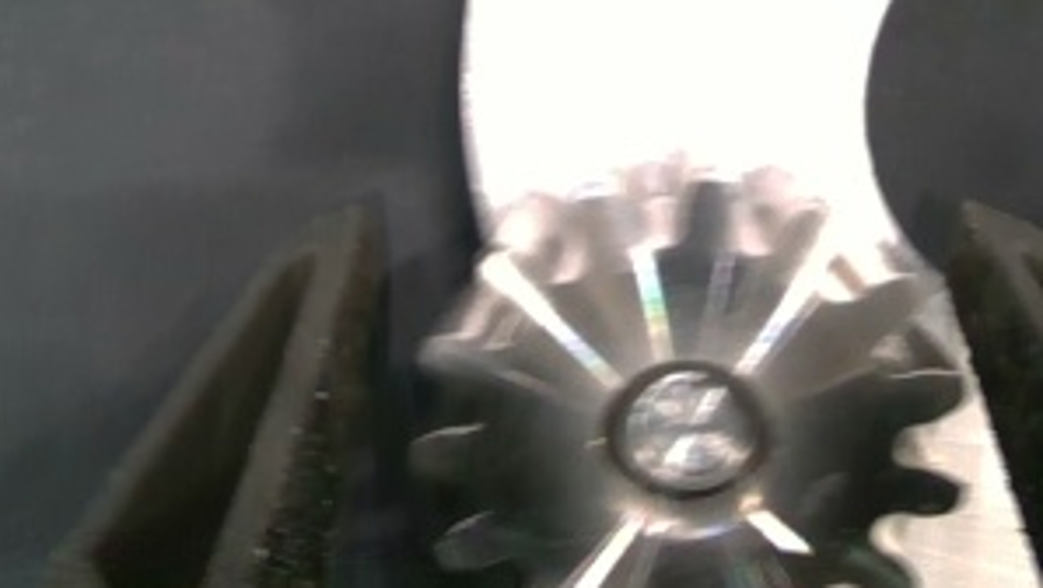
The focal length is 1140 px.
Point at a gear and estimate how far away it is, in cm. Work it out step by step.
Position in the image: (684, 362)
Endpoints: (448, 410), (895, 443)
Size in the image = √((895 − 448)² + (443 − 410)²) = 448 px
Actual size ≈ 4.1 cm
Depth = focal length × actual size ÷ size in the image = 1140 × 4.1 ÷ 448 = 10.4 cm
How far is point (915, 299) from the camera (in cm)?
10.3
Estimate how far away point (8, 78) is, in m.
0.135
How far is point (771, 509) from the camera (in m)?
0.104
